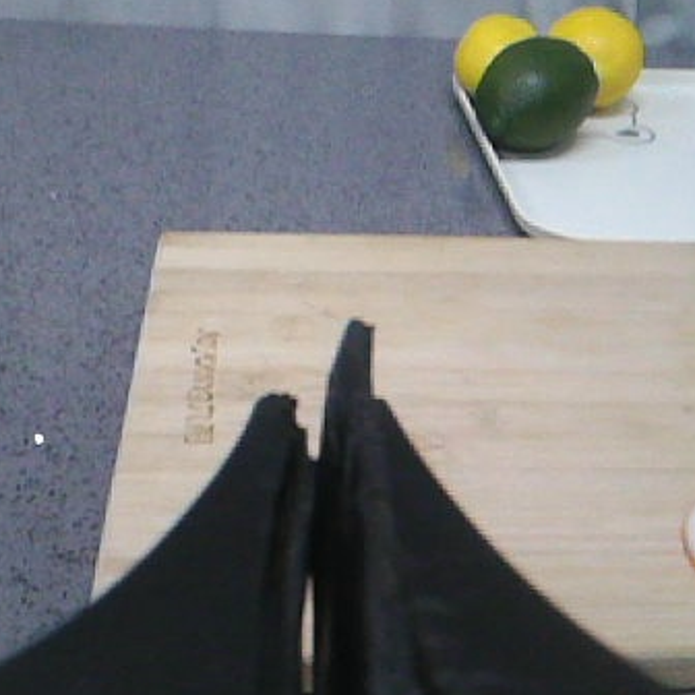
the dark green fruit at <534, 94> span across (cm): 7.0
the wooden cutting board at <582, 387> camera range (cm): 38.7
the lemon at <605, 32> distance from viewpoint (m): 0.662
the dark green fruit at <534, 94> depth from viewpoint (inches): 23.2
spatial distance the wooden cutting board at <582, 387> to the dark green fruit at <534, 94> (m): 0.249
